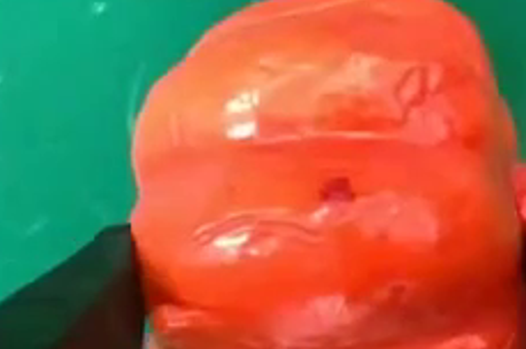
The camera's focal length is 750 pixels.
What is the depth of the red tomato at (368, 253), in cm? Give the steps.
Physical size ~ 5.0 cm
Opposite edges: (145, 284), (522, 232)
Size in the image = sqrt((522 - 145)**2 + (284 - 232)**2) = 381 px
Distance from the camera = focal length * physical size / size in the image = 750 * 5.0 / 381 = 9.8 cm
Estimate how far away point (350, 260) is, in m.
0.088
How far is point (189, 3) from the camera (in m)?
0.155
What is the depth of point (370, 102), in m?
0.096
